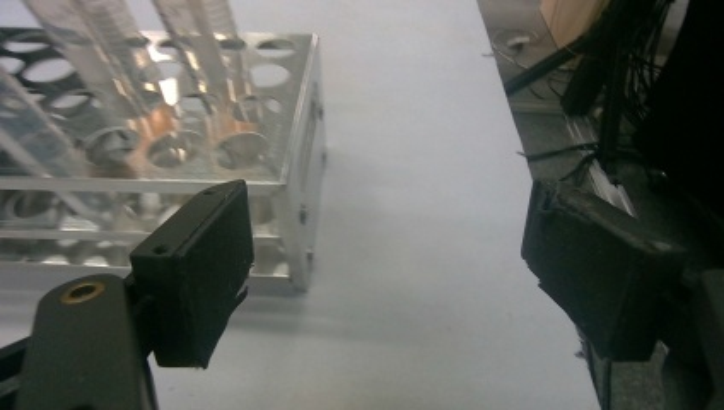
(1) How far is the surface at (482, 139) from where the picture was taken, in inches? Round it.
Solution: Measured from the camera, the surface at (482, 139) is 10 in away.
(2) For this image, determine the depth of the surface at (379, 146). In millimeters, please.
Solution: The surface at (379, 146) appears at a camera distance of 240 mm.
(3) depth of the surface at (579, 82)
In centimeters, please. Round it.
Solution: In this image, the depth of the surface at (579, 82) is roughly 126 cm.
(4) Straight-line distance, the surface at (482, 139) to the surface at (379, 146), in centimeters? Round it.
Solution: Measured in 3D, the distance from the surface at (482, 139) to the surface at (379, 146) is 7 cm.
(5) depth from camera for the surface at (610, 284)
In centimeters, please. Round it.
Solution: Looking through the camera, the surface at (610, 284) is about 7 cm away.
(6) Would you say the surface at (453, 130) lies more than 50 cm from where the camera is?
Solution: Nope
